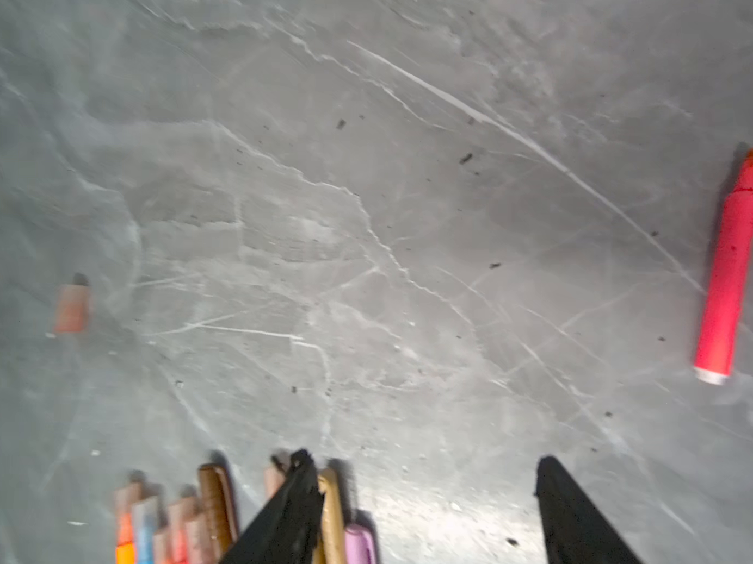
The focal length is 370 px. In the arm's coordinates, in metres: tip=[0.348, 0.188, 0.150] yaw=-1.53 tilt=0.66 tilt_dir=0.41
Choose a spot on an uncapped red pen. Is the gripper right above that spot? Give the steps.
Uncapped red pen: at (728, 269)
Spot straight below the gripper: (479, 391)
Gap right in the image ≈ 0.133 m
Gap up in the image ≈ 0.067 m
Image right, in the arm's axes = (cos(yaw), sin(yaw)) = (cos(-1.53), sin(-1.53)) = (0.041, -0.999)
Image up, in the arm's axes = (-sin(yaw), cos(yaw)) = (0.999, 0.041)
Move = gap right × image right + gap up × image up = 0.133 × (0.041, -0.999) + 0.067 × (0.999, 0.041) = (0.072, -0.130) m
Goal = tip + move = (0.348, 0.188) + (0.072, -0.130) = (0.420, 0.058) m
Distance to move = √(0.072² + (-0.130)²) = 0.149 m
Lined up (within 0.02 m)? 0.149 ≥ 0.02, so no
